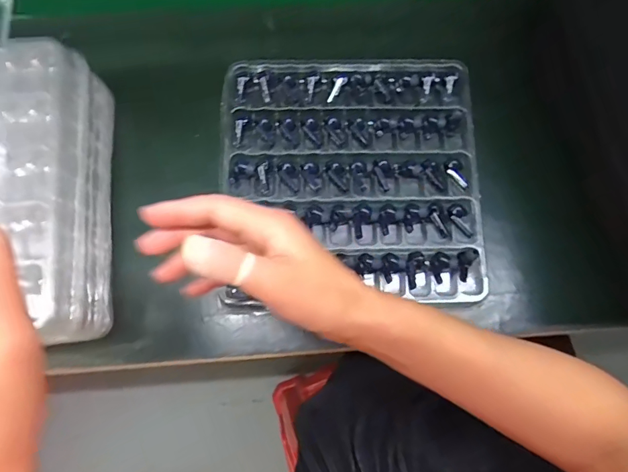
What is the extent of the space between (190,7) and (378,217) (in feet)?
1.436

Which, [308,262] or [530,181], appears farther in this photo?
[530,181]

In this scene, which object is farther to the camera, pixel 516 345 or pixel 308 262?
pixel 516 345

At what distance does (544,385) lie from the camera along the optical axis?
0.281 metres

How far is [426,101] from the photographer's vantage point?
0.459 meters

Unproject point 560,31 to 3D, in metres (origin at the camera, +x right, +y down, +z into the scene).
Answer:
(0.235, -0.196, 0.418)

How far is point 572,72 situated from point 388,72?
0.175 metres

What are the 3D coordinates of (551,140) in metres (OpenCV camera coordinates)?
(0.272, -0.109, 0.504)

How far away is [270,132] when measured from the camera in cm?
44.8

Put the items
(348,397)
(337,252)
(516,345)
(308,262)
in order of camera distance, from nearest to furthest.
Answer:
1. (308,262)
2. (516,345)
3. (337,252)
4. (348,397)

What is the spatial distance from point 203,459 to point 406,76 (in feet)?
3.968

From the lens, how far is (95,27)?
2.084 feet

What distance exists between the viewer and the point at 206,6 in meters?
0.626

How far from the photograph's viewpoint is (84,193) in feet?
1.291

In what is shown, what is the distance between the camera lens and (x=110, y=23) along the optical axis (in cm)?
63.7

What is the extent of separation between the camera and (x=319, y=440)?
476mm

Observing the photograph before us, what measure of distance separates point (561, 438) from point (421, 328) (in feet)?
0.444

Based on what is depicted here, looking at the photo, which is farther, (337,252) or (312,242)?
(337,252)

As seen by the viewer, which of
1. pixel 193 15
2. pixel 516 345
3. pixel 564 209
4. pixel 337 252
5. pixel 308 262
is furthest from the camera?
pixel 193 15

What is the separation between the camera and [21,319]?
0.663ft

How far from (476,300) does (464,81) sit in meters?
0.221

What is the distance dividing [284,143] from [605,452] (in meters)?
0.358

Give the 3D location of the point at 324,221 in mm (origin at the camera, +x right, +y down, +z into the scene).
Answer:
(10, -14, 426)
